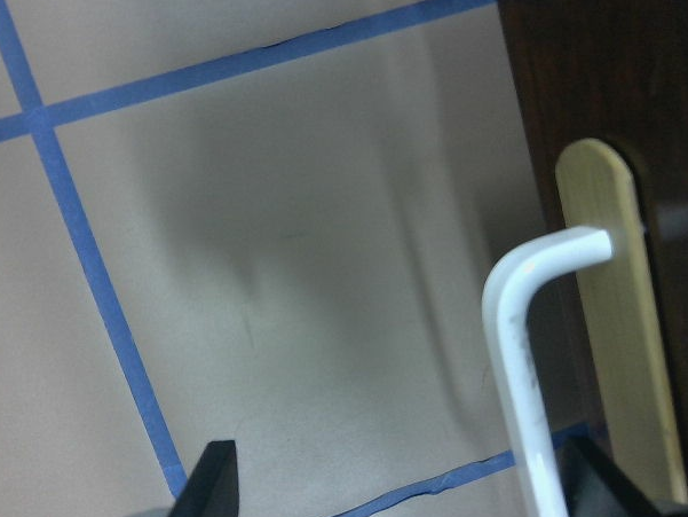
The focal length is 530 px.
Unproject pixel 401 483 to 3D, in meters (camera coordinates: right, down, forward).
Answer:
(0.033, 0.128, 0.301)

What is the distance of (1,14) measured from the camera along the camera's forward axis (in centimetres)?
24.6

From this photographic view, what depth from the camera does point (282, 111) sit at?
265mm

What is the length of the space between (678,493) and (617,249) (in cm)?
7.5

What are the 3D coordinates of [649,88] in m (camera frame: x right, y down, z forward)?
(0.077, -0.043, 0.132)

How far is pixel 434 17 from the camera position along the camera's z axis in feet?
0.873

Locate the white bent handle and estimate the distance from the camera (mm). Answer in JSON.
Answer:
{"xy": [522, 359], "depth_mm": 157}

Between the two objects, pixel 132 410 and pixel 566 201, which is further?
pixel 132 410

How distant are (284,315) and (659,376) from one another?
17.9 cm

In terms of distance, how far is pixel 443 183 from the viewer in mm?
279

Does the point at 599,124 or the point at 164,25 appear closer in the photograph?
the point at 599,124

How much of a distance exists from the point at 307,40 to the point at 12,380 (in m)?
0.226

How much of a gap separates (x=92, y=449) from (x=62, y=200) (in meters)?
0.130

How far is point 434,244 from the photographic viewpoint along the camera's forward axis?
0.929 ft

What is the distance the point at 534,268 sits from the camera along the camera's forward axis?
15.5 cm

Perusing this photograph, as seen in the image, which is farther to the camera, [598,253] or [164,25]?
[164,25]

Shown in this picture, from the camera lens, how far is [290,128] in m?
0.266

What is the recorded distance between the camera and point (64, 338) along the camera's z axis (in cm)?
27.1
